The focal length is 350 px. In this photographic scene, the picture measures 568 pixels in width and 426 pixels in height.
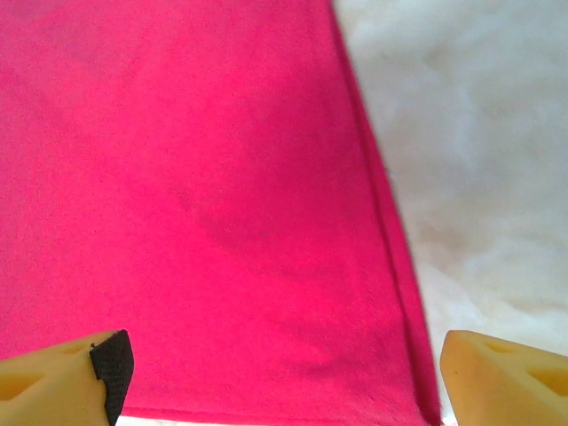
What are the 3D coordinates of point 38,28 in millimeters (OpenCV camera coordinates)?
(-215, -165, 303)

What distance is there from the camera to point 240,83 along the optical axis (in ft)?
0.675

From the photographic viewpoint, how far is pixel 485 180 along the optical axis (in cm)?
14.8

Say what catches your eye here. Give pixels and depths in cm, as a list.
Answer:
- cloth (195, 177): 21.8 cm

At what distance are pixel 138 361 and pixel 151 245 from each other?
7.9cm

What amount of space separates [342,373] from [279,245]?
7.1 cm

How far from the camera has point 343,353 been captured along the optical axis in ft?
0.555

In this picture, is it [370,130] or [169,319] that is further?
[169,319]

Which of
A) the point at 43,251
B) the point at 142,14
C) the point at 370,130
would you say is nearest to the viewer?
the point at 370,130

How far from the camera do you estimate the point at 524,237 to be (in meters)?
0.142

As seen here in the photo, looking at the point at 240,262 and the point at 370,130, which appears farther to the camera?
the point at 240,262

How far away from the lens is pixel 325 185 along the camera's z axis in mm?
179

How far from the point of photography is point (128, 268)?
24.1 cm

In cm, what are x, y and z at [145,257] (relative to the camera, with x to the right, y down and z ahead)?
(-9.2, 2.7, 23.3)

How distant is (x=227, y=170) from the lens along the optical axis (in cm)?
20.7

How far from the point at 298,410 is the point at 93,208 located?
0.203m

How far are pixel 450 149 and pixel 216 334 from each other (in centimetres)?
15.7

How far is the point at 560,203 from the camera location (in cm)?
13.7
